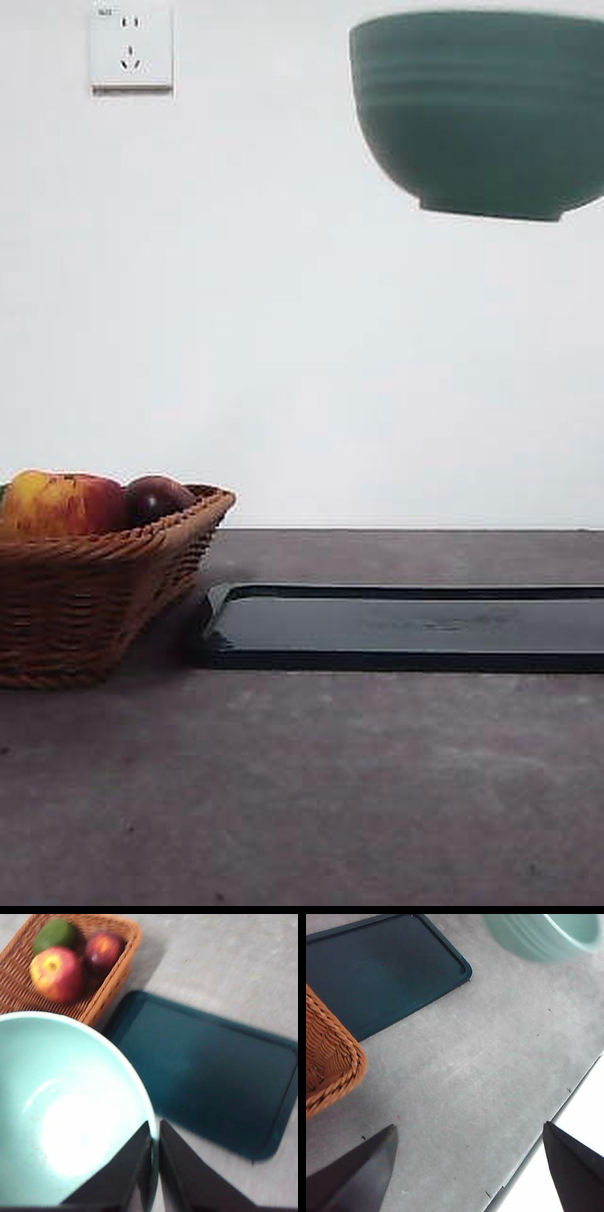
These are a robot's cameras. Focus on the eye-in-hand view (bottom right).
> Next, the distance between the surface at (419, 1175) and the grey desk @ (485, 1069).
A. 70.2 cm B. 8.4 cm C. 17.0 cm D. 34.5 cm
C.
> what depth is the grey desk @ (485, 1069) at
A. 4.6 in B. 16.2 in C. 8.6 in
B.
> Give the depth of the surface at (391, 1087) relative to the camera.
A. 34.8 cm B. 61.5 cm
A.
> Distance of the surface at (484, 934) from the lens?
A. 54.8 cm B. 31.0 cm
A.
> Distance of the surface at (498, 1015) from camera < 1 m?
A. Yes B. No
A.
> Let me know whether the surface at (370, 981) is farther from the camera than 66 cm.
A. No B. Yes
A.
